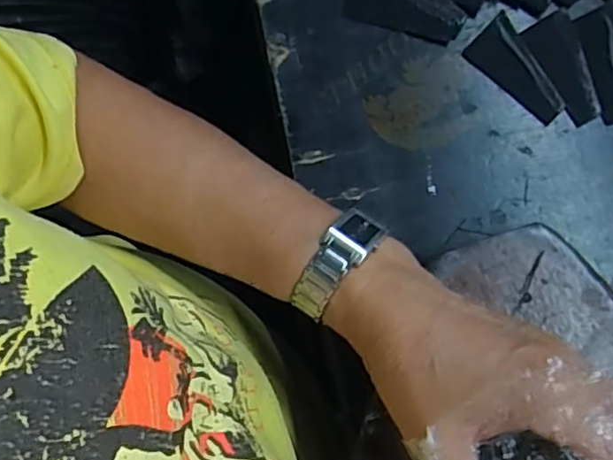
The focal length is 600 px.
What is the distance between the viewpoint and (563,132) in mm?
347

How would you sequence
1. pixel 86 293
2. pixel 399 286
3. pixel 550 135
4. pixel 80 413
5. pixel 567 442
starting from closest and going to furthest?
pixel 80 413, pixel 86 293, pixel 567 442, pixel 399 286, pixel 550 135

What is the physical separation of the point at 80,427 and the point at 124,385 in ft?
0.070

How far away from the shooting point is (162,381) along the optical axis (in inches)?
8.56

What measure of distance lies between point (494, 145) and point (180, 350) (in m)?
0.215

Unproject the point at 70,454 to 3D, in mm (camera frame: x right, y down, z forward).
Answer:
(-69, 66, 176)

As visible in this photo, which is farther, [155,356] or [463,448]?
[463,448]

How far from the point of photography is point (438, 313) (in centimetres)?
26.0

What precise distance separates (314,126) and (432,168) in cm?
7.2

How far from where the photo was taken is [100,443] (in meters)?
0.184

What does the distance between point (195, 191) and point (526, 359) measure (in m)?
0.161

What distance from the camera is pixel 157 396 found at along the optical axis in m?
0.213

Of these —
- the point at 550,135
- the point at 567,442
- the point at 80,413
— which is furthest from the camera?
the point at 550,135

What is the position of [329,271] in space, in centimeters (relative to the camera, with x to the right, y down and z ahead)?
(1.0, 1.9, 27.2)

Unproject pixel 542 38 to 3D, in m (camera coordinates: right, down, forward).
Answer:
(0.138, -0.112, 0.355)

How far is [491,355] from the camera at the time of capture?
24.3 cm

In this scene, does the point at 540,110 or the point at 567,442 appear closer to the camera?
the point at 567,442

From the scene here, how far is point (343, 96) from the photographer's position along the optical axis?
35.6 centimetres

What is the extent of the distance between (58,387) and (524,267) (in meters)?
0.234

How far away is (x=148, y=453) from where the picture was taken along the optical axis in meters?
0.200

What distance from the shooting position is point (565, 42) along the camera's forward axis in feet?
1.160

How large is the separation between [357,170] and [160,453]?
19.7 centimetres

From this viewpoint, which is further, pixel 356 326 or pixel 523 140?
pixel 523 140
